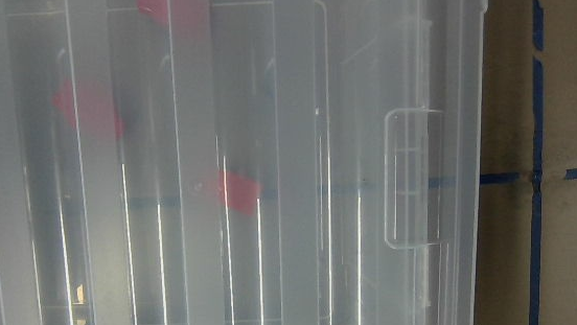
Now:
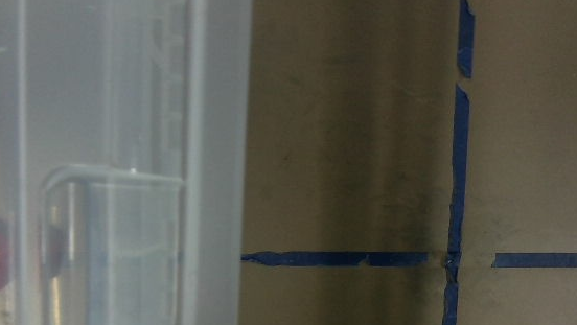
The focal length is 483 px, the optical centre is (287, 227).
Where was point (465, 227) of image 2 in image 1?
[544, 153]
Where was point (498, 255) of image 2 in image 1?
[568, 171]
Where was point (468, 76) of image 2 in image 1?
[541, 49]
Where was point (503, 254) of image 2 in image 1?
[571, 170]
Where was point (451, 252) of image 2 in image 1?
[535, 170]
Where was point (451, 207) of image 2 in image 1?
[533, 140]
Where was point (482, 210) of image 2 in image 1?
[555, 140]
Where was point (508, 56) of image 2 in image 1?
[567, 34]
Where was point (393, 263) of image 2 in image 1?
[496, 181]
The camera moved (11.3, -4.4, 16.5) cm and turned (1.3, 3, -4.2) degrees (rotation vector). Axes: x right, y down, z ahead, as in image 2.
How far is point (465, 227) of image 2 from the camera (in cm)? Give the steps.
Same point in image 1: (544, 153)
Lens distortion: small
With the camera's turn undone = (544, 153) rotated by (-1.3, -3, 4.2) degrees = (516, 183)
Shift in x = 516 - 465 = 51 px
Pixels from centre = 516 - 287 = 229 px
Depth = (focal length * move right - pixels from centre * move ahead) / shift = (483 * 11.3 - 229 * 16.5) / 51 = (5457.9 - 3778.5) / 51 = 1679.4 / 51 = 32.9 cm
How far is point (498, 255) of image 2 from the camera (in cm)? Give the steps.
Same point in image 1: (568, 171)
Lens distortion: small
With the camera's turn undone = (568, 171) rotated by (-1.3, -3, 4.2) degrees = (537, 203)
Shift in y = 203 - 255 = -52 px
Pixels from centre = 203 - 227 = -24 px
Depth = (focal length * move down - pixels from centre * move ahead) / shift = (483 * (-4.4) - (-24) * 16.5) / (-52) = (-2125.2 - (-396)) / (-52) = -1729.2 / (-52) = 33.3 cm
